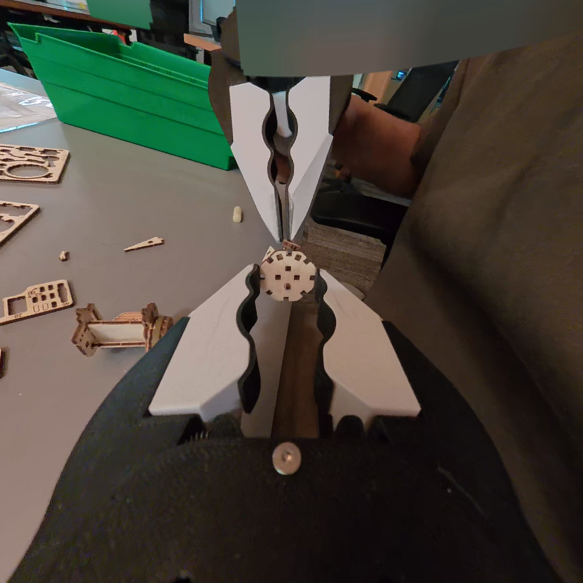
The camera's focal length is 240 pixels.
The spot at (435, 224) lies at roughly 20.0 cm from the camera.
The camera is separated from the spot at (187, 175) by 35.6 cm.
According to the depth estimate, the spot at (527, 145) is 14.3 cm from the camera.
